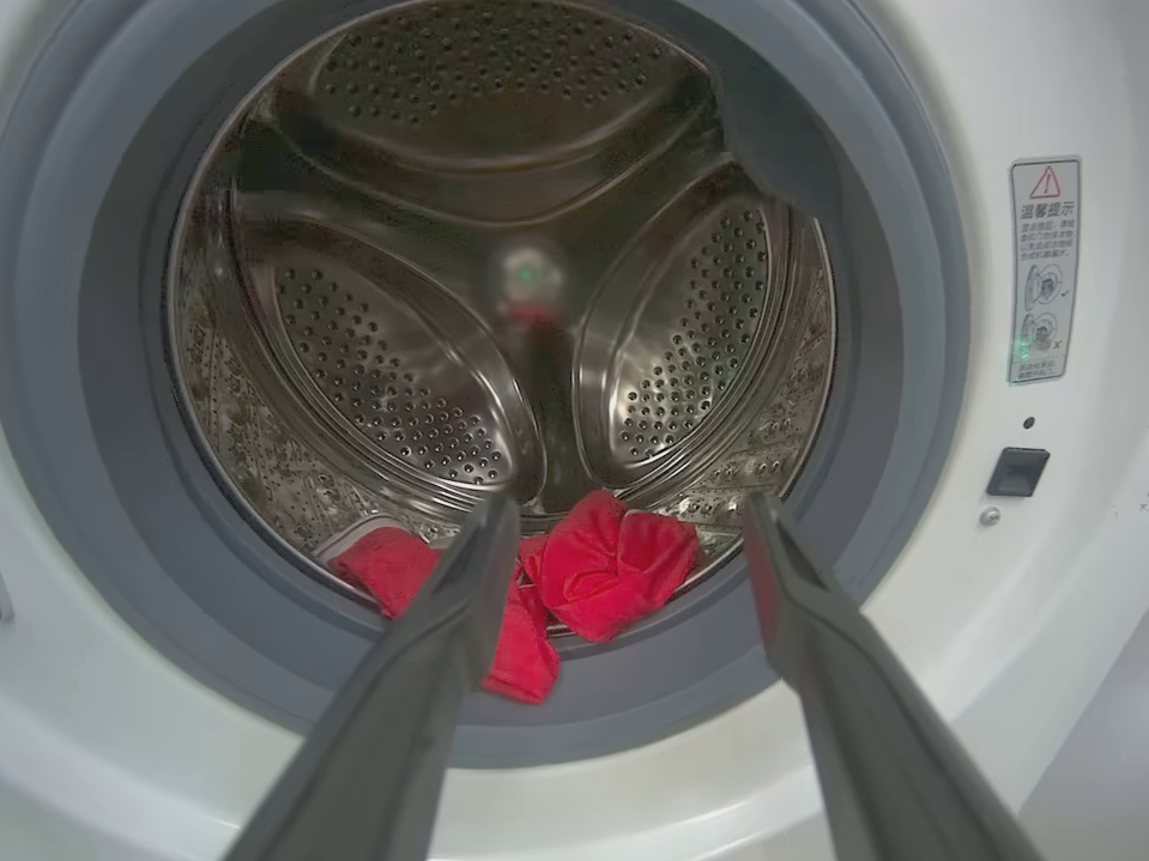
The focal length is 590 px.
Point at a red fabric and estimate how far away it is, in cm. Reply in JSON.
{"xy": [620, 557], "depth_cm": 32.3}
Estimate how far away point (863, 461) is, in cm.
23.6
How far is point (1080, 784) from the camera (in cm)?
58.7
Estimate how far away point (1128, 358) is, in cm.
21.0
